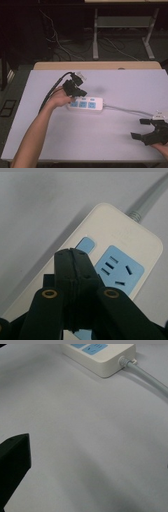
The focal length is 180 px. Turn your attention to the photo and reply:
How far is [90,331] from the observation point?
13.6 cm

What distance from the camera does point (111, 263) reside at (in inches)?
6.15

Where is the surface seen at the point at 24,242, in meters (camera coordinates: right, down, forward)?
(-0.059, -0.013, 0.176)

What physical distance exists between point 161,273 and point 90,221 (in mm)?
91

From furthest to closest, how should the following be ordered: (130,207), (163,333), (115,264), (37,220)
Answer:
(130,207)
(37,220)
(115,264)
(163,333)

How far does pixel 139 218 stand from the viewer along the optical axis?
21.2cm

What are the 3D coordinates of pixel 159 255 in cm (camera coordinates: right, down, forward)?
(6.2, -0.1, 16.8)

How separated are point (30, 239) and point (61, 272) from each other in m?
0.105

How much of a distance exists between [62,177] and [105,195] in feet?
0.175

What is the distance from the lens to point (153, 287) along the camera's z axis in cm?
19.1

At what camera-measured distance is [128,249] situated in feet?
0.536

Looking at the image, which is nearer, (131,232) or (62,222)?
(131,232)

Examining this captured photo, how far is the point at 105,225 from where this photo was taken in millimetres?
166

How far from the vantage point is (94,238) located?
6.30 inches

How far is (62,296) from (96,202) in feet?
0.518

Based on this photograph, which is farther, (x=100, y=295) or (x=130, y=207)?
(x=130, y=207)

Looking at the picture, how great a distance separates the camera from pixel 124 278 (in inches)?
6.09

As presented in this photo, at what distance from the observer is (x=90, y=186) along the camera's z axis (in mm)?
212

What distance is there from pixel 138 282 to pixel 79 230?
64 millimetres

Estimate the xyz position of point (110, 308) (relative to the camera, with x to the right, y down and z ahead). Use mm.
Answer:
(9, 18, 66)

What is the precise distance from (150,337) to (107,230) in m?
0.119

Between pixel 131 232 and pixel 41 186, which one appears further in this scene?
pixel 41 186

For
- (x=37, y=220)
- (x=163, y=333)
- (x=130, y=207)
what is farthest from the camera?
(x=130, y=207)
